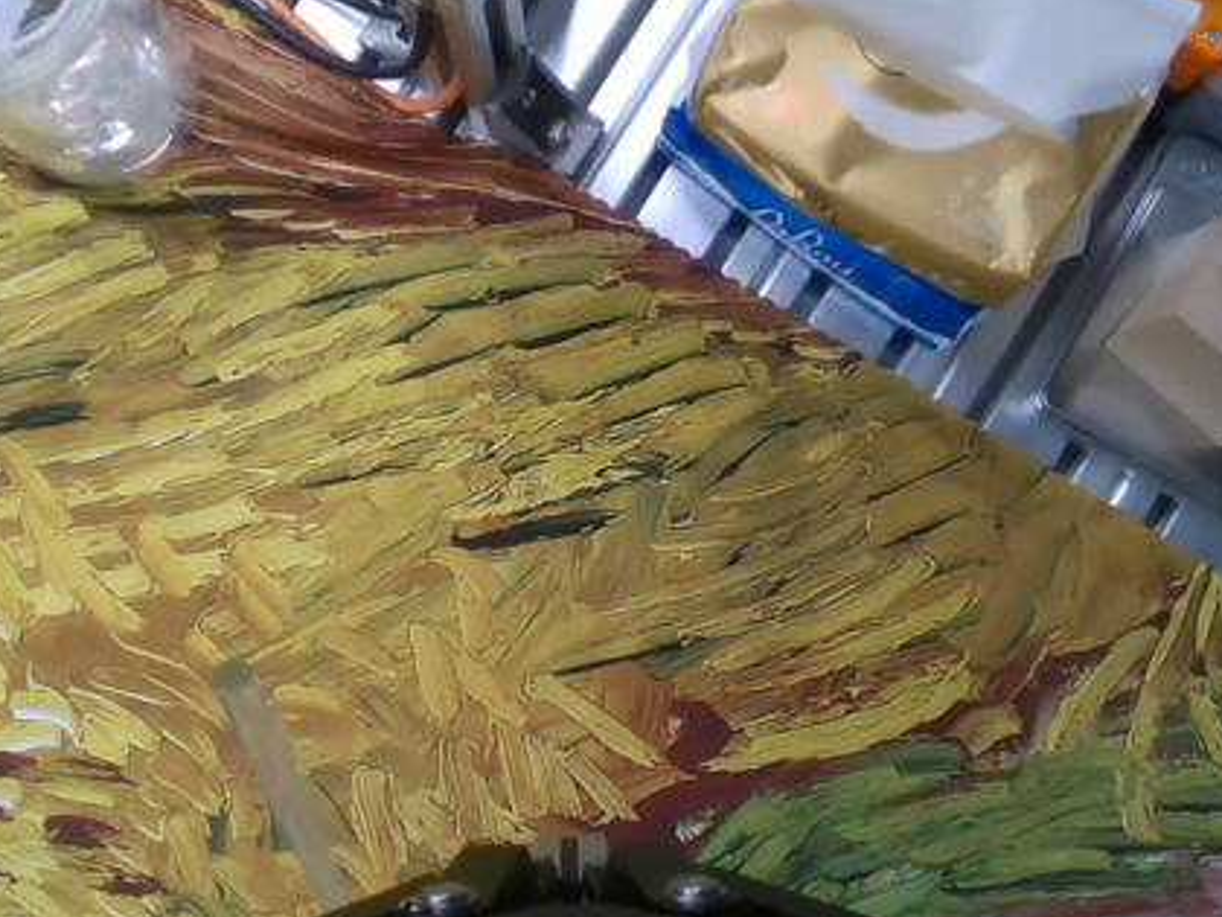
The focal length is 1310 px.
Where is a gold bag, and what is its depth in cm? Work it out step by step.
Pixel: (964, 213)
Edges: (692, 93), (1081, 204)
Size in pixels = sqrt((1081 - 692)**2 + (204 - 93)**2) = 405 px
True size ~ 13.4 cm
Depth = focal length * true size / size in pixels = 1310 * 13.4 / 405 = 43.3 cm
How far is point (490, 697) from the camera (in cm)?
50.2
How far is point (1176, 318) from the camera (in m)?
0.44
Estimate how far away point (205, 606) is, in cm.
50.3
